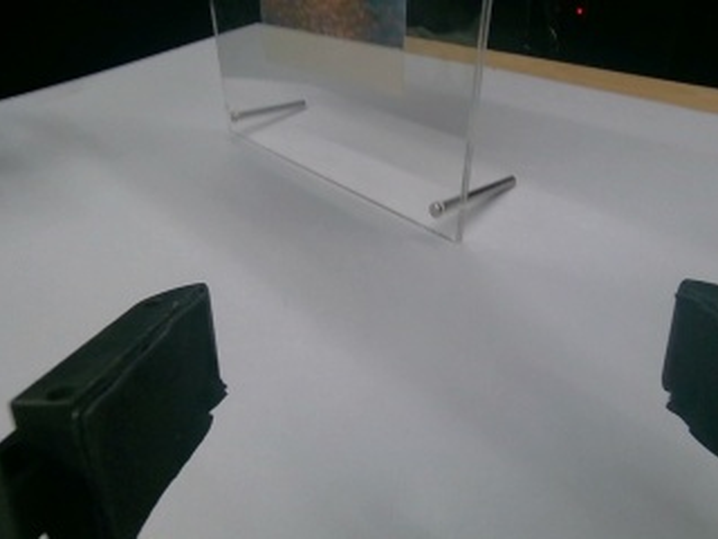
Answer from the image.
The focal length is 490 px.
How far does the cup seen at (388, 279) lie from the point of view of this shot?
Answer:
Not found.
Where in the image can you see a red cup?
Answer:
Red cup not found.
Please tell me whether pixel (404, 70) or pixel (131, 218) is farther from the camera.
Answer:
Pixel (131, 218).
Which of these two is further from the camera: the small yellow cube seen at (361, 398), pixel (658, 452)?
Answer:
Not found.
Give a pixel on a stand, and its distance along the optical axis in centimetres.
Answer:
(355, 102), 28.0 centimetres
